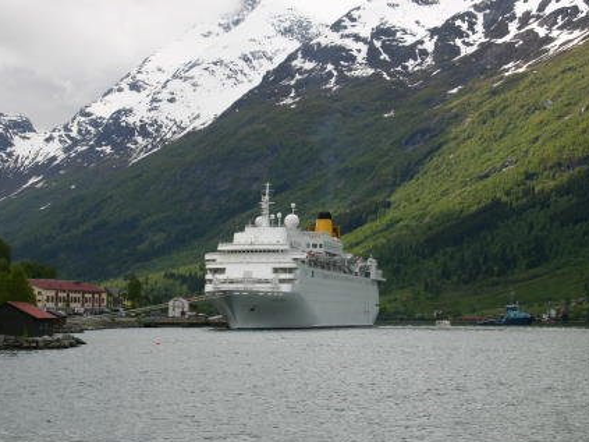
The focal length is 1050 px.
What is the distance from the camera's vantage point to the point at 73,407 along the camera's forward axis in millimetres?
74685

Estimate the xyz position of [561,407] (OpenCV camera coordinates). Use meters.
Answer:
(19.38, 13.53, 76.11)

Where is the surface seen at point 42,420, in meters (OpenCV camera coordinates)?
(-16.28, 12.87, 68.25)

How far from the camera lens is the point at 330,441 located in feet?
201

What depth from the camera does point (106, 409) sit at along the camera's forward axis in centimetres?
7422

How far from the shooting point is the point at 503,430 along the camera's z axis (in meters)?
65.6

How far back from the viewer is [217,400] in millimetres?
79458

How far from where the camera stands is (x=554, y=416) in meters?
71.7

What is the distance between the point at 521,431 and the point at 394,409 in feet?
41.2

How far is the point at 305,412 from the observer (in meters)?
73.6

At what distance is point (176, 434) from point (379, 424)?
44.1 ft

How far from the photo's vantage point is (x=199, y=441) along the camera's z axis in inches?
2386

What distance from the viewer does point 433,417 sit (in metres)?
71.0

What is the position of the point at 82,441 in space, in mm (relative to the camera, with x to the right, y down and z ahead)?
(-12078, 12559, 60282)

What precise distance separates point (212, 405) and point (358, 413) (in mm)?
11163
